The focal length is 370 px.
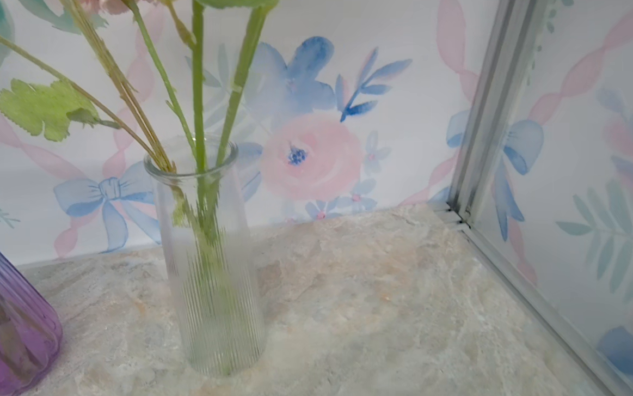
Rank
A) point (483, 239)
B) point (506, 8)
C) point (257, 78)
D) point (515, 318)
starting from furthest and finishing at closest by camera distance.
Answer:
point (483, 239), point (506, 8), point (257, 78), point (515, 318)

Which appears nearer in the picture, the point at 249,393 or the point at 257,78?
the point at 249,393

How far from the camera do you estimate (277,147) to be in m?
0.497

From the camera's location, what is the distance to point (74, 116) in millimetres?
219

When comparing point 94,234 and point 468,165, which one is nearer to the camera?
point 94,234

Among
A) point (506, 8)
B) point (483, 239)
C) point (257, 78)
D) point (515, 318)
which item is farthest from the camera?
point (483, 239)

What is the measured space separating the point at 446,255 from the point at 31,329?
0.462 metres

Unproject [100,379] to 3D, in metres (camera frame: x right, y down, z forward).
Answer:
(-0.211, 0.166, 0.316)

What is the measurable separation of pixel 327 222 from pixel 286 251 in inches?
3.24

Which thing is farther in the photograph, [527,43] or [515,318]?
[527,43]

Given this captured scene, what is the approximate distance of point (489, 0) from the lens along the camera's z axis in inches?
19.05

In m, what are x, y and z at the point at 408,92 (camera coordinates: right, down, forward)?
(0.113, -0.124, 0.514)

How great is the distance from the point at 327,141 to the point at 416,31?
0.509 ft

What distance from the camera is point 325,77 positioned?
47.2 cm

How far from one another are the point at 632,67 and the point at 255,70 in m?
0.358

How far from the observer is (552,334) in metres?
0.401

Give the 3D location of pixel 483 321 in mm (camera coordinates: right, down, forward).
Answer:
(170, 123, 400)

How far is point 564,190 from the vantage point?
46.1 cm

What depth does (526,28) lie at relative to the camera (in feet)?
1.561

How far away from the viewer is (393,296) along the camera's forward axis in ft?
1.383

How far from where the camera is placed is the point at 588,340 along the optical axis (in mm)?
440

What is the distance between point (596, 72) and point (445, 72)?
0.150 metres

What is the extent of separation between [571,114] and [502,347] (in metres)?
0.245
